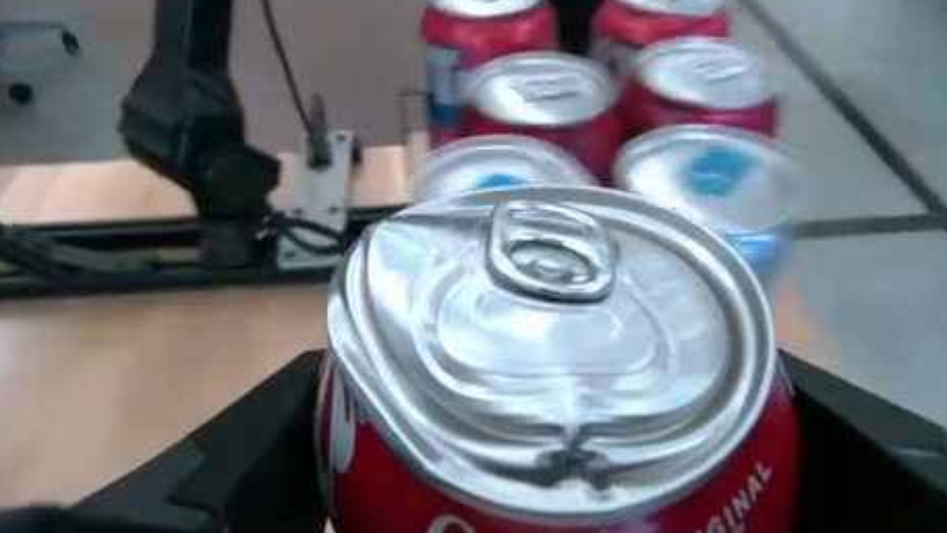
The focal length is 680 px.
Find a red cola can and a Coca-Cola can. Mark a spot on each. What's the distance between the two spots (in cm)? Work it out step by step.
Red cola can: at (539, 94), depth ~ 24.6 cm
Coca-Cola can: at (699, 83), depth ~ 25.7 cm
Gap across the image ~ 6.3 cm
Depth gap = 25.7 - 24.6 = 1.1 cm
Straight-line distance = sqrt(gap across the image**2 + depth gap**2) = sqrt(6.3**2 + 1.1**2) = 6.4 cm
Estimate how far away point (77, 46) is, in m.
2.601
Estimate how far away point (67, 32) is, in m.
2.578
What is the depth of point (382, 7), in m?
1.681
